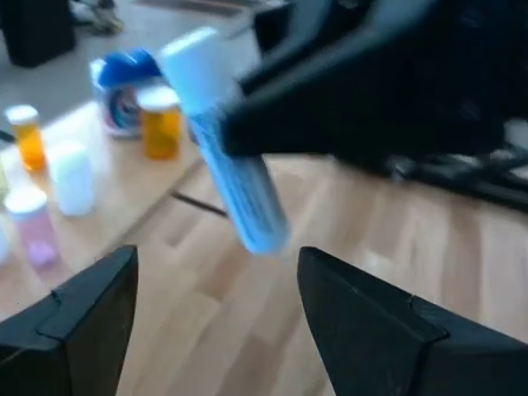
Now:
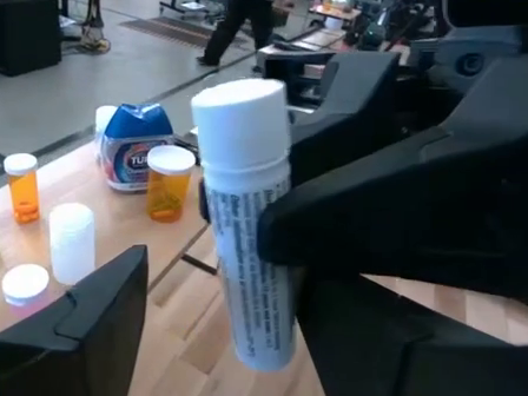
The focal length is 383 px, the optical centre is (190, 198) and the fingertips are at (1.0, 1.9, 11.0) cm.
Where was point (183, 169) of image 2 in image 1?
[168, 104]
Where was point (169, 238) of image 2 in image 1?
[165, 173]
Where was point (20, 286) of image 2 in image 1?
[21, 203]
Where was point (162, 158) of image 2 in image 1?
[150, 97]
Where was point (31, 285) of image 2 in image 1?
[29, 202]
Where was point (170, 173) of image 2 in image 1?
[159, 111]
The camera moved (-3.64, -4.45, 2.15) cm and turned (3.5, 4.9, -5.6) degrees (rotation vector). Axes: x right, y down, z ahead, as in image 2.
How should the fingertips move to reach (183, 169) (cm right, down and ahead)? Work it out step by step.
In image 1: (168, 104)
Lens distortion: small
Corrected for the turn = (168, 104) rotated by (-3.5, -4.9, 5.6) degrees = (144, 125)
Shift in y = 125 - 169 = -44 px
Pixels from centre = 125 - 198 = -73 px
Depth = (focal length × move down - pixels from centre × move ahead) / shift = (383 × (-4.45) - (-73) × 2.15) / (-44) = (-1704.35 - (-156.95)) / (-44) = -1547.4 / (-44) = 35.2 cm
Right of the camera = (x - centre x) × depth / focal length = (183 - 190) × 35.2 / 383 = -0.6 cm
Down from the camera = (y - centre y) × depth / focal length = (169 - 198) × 35.2 / 383 = -2.7 cm
Offset = (right, down, depth) - fingertips = (-0.6, -2.7, 35.2) - (1.0, 1.9, 11.0) = (-1.6, -4.6, 24.2) cm
Between the fingers? no
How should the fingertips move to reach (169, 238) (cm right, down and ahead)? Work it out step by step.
In image 1: (165, 173)
Lens distortion: small
Corrected for the turn = (165, 173) rotated by (-3.5, -4.9, 5.6) degrees = (133, 192)
Shift in y = 192 - 238 = -46 px
Pixels from centre = 192 - 198 = -6 px
Depth = (focal length × move down - pixels from centre × move ahead) / shift = (383 × (-4.45) - (-6) × 2.15) / (-46) = (-1704.35 - (-12.9)) / (-46) = -1691.45 / (-46) = 36.8 cm
Right of the camera = (x - centre x) × depth / focal length = (169 - 190) × 36.8 / 383 = -2.0 cm
Down from the camera = (y - centre y) × depth / focal length = (238 - 198) × 36.8 / 383 = 3.8 cm
Offset = (right, down, depth) - fingertips = (-2.0, 3.8, 36.8) - (1.0, 1.9, 11.0) = (-3.0, 1.9, 25.8) cm
Between the fingers? no
